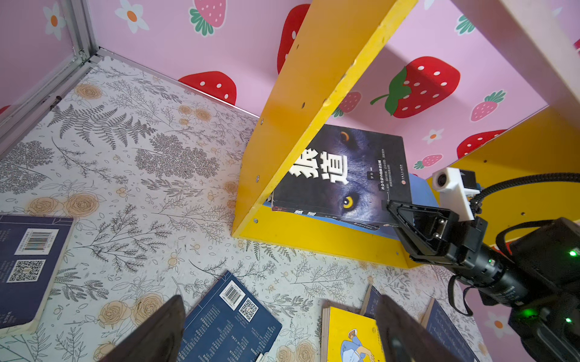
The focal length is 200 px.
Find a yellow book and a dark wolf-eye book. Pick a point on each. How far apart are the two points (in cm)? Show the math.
Yellow book: at (349, 338), depth ≈ 37.5 cm
Dark wolf-eye book: at (349, 172), depth ≈ 31.1 cm
Difference across the image ≈ 28.3 cm
Depth difference = 37.5 - 31.1 = 6.4 cm
Distance = √(difference across the image² + depth difference²) = √(28.3² + 6.4²) = 29.0 cm
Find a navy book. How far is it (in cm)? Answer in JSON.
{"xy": [232, 329], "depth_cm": 31.1}
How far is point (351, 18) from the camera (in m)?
0.16
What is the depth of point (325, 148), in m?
0.32
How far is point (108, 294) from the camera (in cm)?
27.5
